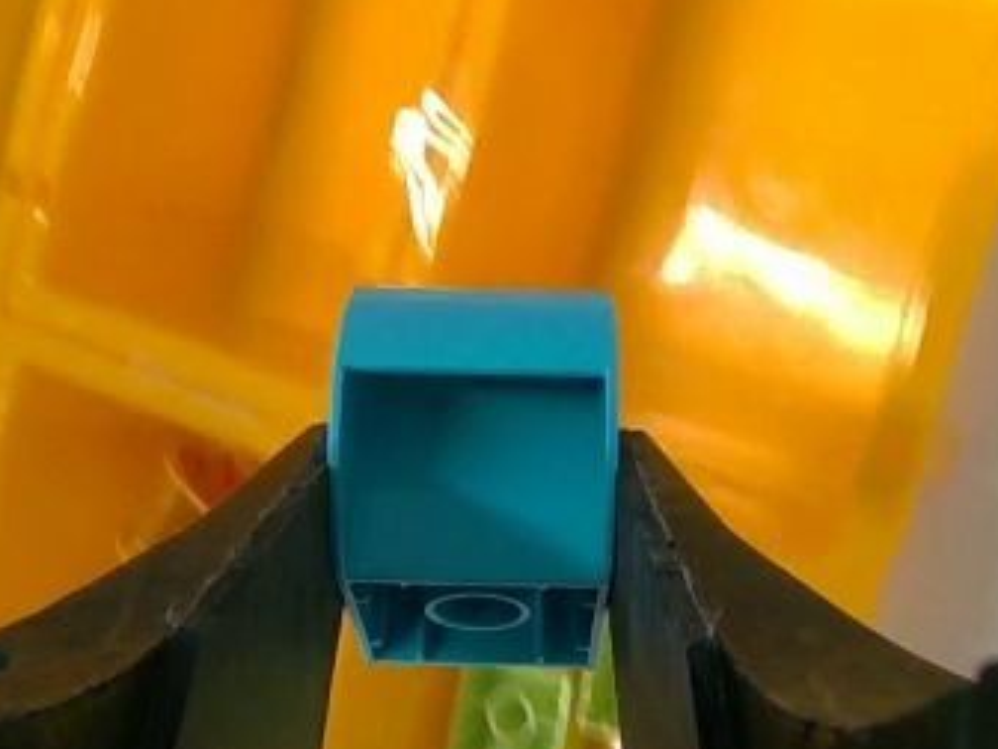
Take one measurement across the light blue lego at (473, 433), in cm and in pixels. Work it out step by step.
True span ≈ 4.8 cm
Edges: (473, 292), (473, 664)
Span in pixels = 664 - 292 = 372 px
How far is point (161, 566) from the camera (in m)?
0.097
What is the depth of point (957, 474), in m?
0.284
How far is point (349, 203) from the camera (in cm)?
36.1
